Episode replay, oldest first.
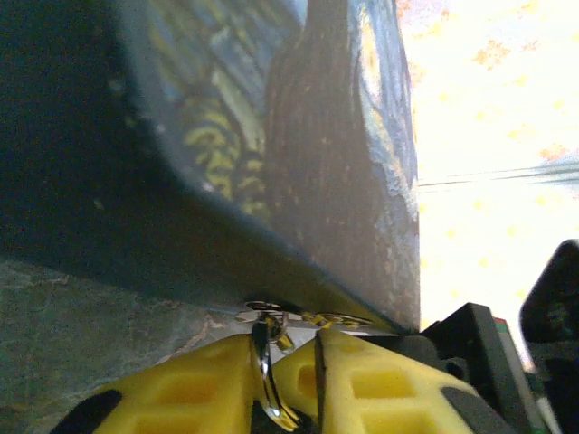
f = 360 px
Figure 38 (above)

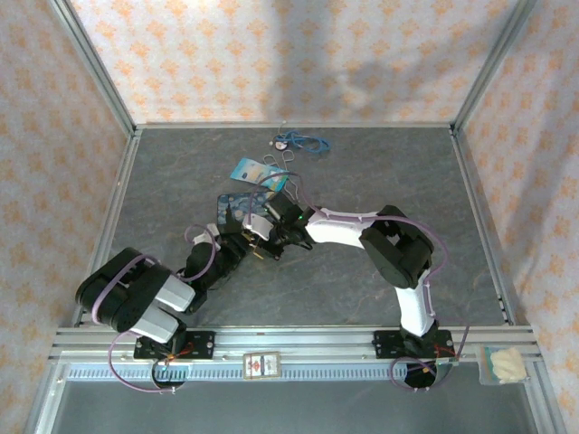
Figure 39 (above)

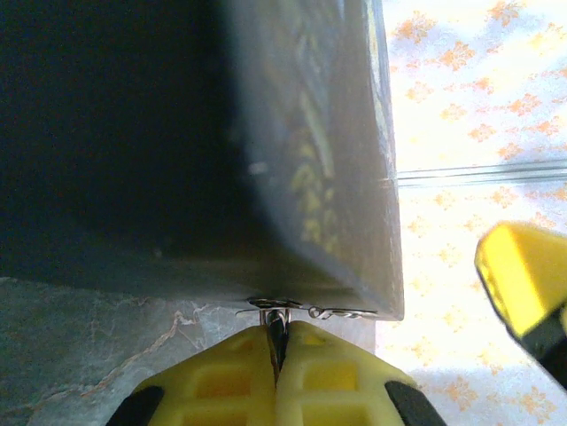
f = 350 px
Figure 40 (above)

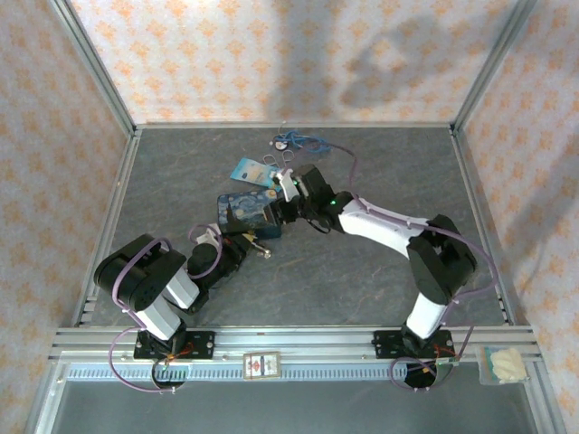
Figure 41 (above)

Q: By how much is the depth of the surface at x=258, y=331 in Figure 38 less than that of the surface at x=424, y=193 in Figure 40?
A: 795 mm
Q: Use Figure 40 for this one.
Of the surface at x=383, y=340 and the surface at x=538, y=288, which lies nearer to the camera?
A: the surface at x=538, y=288
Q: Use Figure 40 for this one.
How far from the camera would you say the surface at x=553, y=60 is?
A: 561 mm
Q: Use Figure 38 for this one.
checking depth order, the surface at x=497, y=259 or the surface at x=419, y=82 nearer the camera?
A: the surface at x=419, y=82
